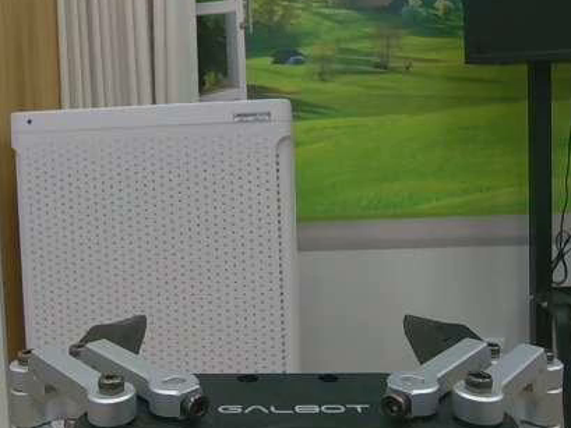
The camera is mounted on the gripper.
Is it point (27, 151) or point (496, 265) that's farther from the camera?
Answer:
point (496, 265)
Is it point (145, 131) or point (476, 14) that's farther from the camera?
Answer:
point (476, 14)
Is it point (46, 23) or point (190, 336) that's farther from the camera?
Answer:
point (46, 23)
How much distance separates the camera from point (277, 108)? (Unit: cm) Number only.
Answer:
101.6
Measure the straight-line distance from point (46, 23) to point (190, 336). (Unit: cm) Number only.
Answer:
88.3
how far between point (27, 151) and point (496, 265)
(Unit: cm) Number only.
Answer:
124.0
